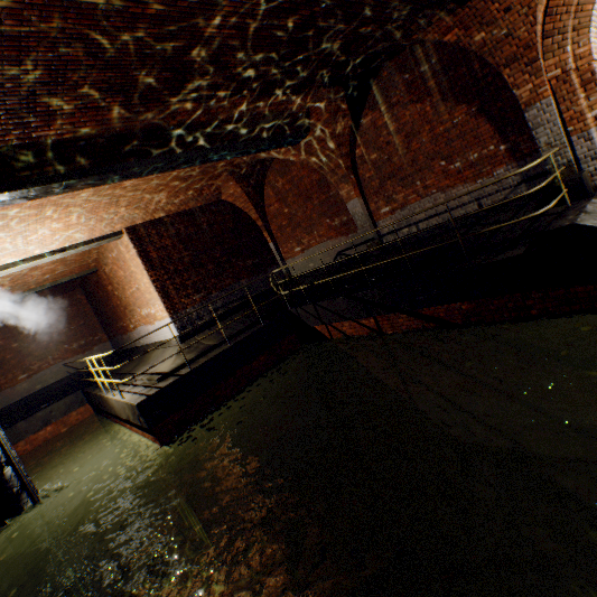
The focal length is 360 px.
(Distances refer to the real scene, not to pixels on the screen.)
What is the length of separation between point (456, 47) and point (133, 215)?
9.39 metres

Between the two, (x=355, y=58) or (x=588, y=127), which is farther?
(x=355, y=58)

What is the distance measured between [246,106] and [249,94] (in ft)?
1.21

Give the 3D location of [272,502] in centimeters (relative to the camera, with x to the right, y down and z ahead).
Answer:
(-68, 547, 998)

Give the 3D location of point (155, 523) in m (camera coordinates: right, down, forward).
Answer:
(-4.73, 7.41, 12.36)

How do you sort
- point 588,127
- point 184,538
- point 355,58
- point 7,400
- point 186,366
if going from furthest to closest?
point 7,400 > point 184,538 > point 186,366 > point 355,58 > point 588,127

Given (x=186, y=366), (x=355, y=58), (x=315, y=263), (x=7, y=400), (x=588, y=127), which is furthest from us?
(x=7, y=400)

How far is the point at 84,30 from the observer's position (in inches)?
147

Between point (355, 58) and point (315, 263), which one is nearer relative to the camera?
point (355, 58)

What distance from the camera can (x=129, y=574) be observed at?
1125 cm

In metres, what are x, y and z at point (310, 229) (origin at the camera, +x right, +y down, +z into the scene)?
(0.44, -2.48, 12.52)

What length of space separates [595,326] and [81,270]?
16.2 m

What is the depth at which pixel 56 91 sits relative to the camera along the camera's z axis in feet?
14.6

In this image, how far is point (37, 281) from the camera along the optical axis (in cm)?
1341

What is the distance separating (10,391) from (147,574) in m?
11.2

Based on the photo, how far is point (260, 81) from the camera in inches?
254

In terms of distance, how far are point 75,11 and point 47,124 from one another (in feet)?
6.53

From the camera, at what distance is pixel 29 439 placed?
15.1 meters

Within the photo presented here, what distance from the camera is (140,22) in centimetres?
393

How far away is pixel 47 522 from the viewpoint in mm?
8883

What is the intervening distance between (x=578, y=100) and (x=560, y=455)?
6.76m

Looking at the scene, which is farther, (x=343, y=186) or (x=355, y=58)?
(x=343, y=186)

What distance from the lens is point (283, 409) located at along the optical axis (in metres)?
10.8
